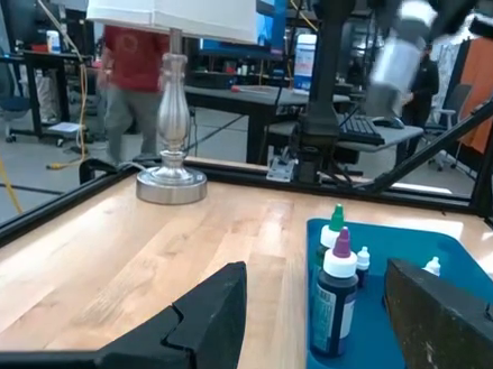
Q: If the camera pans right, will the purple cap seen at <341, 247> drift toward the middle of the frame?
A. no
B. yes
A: B
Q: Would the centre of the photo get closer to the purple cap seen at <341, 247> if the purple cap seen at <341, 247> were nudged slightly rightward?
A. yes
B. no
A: B
